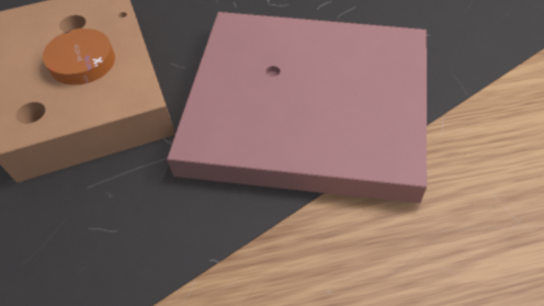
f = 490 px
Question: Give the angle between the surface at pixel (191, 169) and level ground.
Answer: 90°.

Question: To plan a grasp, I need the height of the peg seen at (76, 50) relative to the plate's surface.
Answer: 1.0 cm.

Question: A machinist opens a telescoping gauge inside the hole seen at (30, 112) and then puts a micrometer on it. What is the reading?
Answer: 1.8 cm.

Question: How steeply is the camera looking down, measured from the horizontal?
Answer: 53°.

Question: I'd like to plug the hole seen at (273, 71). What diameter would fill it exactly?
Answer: 1.0 cm.

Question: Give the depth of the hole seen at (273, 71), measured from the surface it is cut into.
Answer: 0.5 cm.

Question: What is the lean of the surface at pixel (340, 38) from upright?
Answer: 90°.

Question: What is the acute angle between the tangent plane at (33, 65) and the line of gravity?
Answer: 90°.

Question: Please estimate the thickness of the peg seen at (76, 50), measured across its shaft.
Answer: 4.4 cm.

